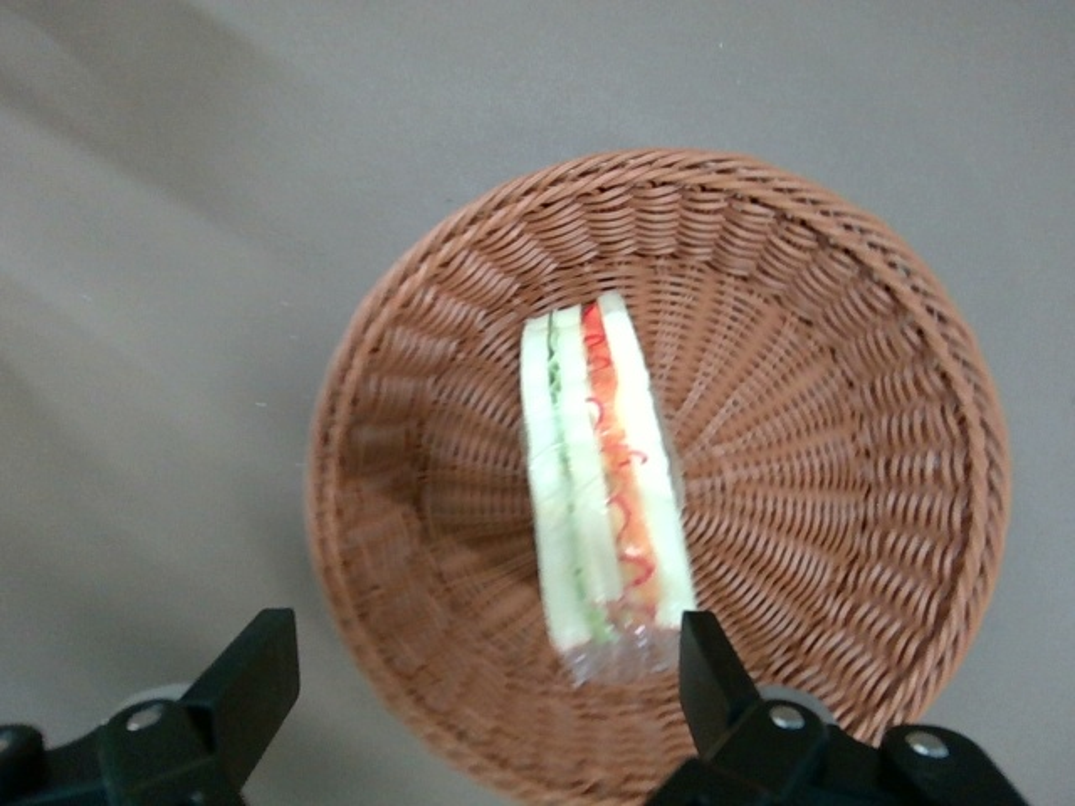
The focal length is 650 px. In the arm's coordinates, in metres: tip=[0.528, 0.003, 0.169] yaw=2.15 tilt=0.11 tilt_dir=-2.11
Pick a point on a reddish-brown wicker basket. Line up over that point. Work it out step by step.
Reddish-brown wicker basket: pixel (823, 385)
Where the gripper would land: (530, 497)
Error right in the picture ≈ 0.138 m
Error up in the picture ≈ 0.053 m
Picture right, in the arm's axes = (cos(yaw), sin(yaw)) = (cos(2.15), sin(2.15)) = (-0.547, 0.837)
Picture up, in the arm's axes = (-sin(yaw), cos(yaw)) = (-0.837, -0.547)
Move = error right · picture right + error up · picture up = 0.138 · (-0.547, 0.837) + 0.053 · (-0.837, -0.547) = (-0.120, 0.087) m
Goal = tip + move = (0.528, 0.003) + (-0.120, 0.087) = (0.408, 0.090) m
Distance to move = √((-0.120)² + 0.087²) = 0.148 m
Lined up before the move (within 0.02 m)? 0.148 ≥ 0.02, so no
